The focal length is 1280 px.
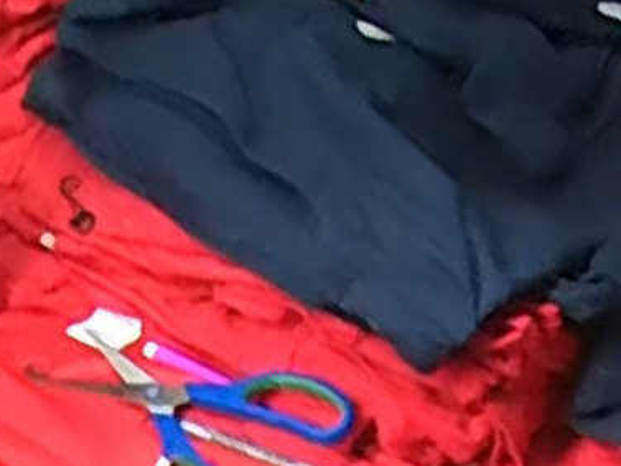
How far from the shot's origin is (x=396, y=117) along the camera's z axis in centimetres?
73.1

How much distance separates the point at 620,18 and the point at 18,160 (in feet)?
1.373

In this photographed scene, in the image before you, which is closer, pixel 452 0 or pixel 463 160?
pixel 463 160

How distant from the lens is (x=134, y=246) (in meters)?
0.769

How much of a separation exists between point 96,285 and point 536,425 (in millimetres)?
284

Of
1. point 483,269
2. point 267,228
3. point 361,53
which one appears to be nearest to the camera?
point 483,269

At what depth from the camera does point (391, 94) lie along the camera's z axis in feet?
2.466

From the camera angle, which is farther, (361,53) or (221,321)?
(361,53)

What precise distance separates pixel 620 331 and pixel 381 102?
19.5 cm

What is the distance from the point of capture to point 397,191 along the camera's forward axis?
0.666 meters

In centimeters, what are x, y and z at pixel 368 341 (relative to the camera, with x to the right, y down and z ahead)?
(2.8, 5.4, 63.0)

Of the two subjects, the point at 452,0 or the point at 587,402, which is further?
the point at 452,0

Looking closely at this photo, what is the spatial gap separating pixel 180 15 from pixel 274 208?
0.153m

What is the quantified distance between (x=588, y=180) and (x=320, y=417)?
30.4cm

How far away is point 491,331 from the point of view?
23.83 inches

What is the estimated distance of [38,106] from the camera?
0.801 meters

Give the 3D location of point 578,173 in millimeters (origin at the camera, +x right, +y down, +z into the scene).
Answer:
(177, -39, 844)

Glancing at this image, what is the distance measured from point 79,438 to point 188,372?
75mm

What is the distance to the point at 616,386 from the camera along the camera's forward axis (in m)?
0.645

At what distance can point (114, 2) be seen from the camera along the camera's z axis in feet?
2.506

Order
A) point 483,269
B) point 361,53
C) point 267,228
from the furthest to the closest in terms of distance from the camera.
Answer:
point 361,53
point 267,228
point 483,269

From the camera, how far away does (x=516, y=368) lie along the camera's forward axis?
62.5 centimetres

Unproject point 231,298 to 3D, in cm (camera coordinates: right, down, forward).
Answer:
(-4.3, 3.6, 70.1)
